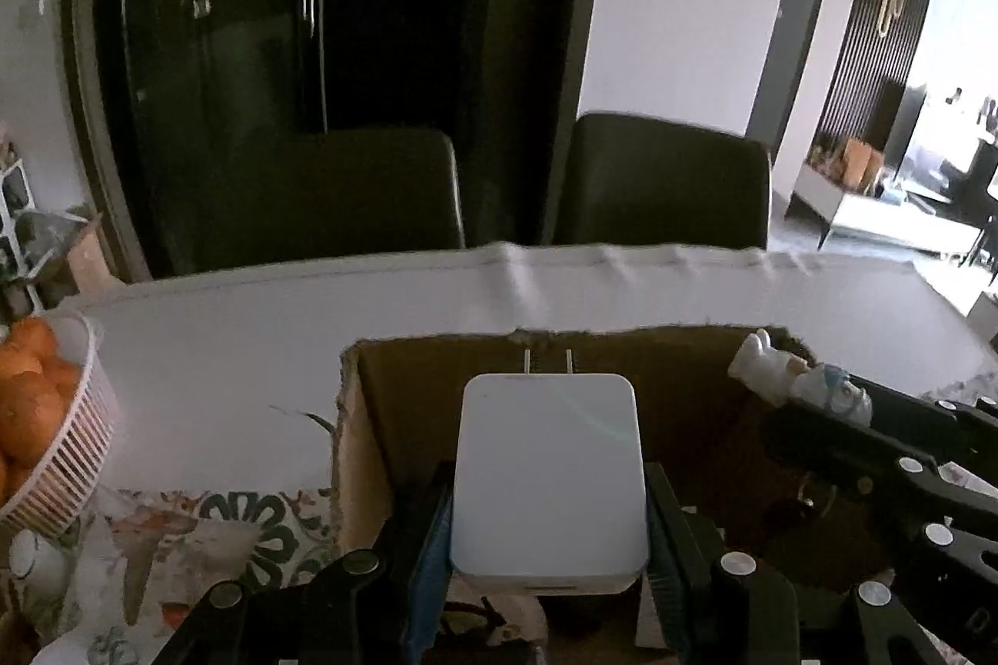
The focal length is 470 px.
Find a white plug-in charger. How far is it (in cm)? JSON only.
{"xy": [551, 493], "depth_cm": 9.9}
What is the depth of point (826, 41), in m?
1.90
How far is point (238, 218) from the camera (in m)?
0.48
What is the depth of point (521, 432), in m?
0.11
